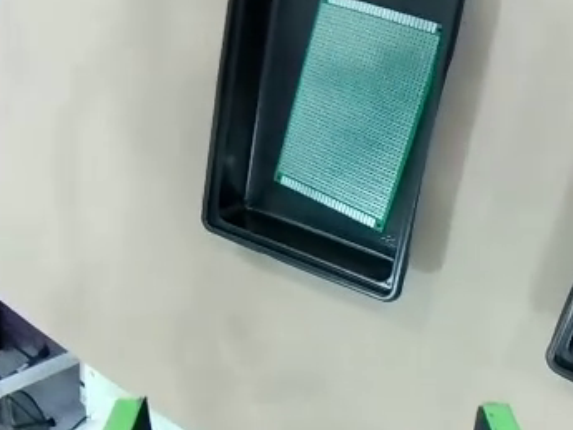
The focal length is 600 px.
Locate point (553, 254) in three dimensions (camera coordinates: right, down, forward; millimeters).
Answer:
(136, 19, 280)

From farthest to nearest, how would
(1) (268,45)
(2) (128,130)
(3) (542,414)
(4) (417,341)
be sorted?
(2) (128,130) > (1) (268,45) > (4) (417,341) > (3) (542,414)

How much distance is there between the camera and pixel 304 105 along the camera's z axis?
35.1 cm

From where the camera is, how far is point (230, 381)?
0.428 metres

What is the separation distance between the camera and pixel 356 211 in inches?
13.47

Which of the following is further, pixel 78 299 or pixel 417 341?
pixel 78 299

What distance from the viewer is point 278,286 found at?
38.6cm

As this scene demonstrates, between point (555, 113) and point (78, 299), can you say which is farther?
point (78, 299)

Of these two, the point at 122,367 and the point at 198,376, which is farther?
the point at 122,367

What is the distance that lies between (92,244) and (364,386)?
273 mm

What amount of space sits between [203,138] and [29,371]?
1837mm

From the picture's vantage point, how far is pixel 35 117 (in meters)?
0.522

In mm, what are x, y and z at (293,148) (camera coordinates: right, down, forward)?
(4, -41, 362)

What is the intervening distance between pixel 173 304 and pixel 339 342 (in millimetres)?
148

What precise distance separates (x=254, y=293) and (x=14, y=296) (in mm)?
351

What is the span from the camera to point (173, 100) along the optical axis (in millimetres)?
414

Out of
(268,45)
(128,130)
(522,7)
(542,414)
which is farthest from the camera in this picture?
(128,130)

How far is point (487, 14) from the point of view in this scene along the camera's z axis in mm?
280

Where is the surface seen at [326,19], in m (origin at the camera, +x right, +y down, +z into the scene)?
(0.023, -0.114, 0.333)

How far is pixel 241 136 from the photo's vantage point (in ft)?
1.206

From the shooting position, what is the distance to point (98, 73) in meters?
0.457

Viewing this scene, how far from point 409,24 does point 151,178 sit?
228 mm

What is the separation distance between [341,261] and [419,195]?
0.215 feet
